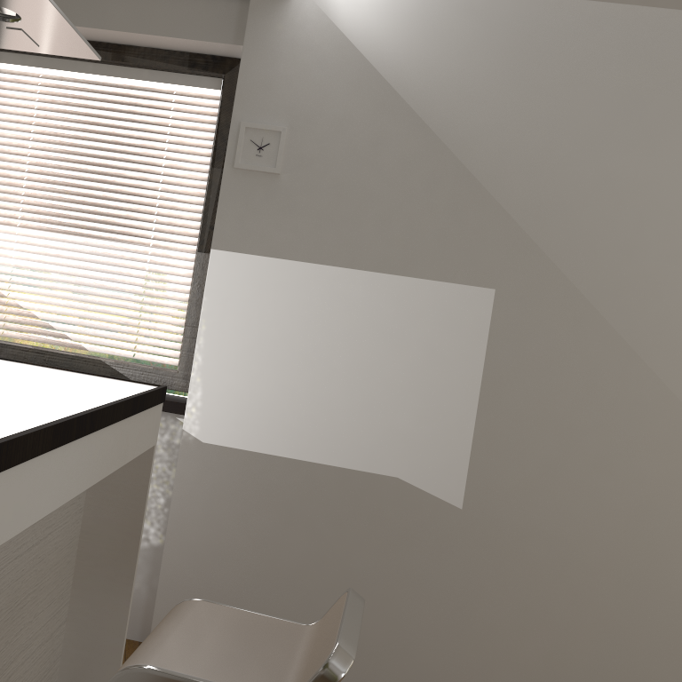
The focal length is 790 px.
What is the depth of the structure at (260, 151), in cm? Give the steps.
Edges: (237, 144), (283, 151)
Real size ~ 18.2 cm
Size in pixels = sqrt((283 - 237)**2 + (151 - 144)**2) = 47 px
Distance = focal length * real size / size in pixels = 790 * 18.2 / 47 = 305.9 cm
